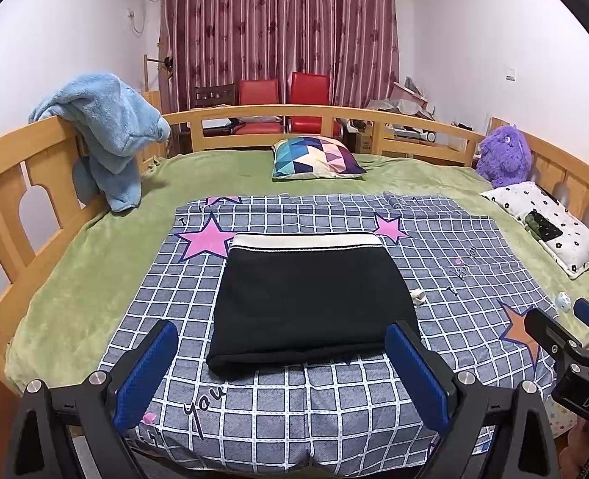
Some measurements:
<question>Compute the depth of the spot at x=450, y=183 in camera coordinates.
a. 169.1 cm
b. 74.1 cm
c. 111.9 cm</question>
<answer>c</answer>
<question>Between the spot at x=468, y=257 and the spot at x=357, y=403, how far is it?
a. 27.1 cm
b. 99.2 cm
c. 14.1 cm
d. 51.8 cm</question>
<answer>d</answer>
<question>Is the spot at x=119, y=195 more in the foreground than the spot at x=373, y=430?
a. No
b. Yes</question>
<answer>a</answer>
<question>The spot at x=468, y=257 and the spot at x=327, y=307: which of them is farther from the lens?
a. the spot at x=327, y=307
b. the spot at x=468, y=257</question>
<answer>b</answer>
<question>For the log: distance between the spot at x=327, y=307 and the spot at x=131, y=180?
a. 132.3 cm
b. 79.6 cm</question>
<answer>b</answer>
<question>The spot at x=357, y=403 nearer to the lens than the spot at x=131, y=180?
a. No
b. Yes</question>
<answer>b</answer>
